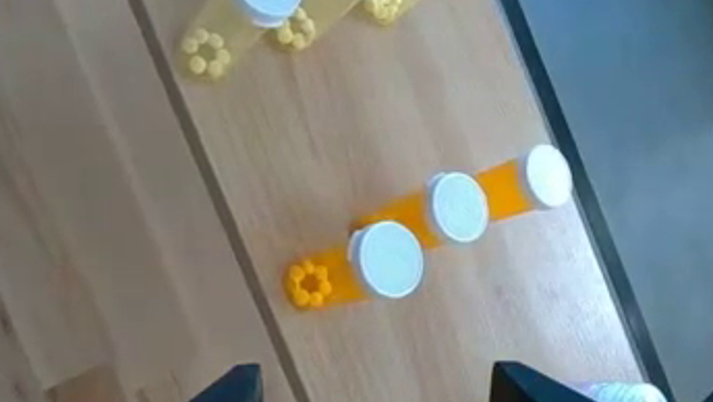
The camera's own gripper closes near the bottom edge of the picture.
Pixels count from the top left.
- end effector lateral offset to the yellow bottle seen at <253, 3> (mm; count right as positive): -34
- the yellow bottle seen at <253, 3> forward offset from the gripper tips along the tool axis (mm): 138
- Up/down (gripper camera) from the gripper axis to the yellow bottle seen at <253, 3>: up
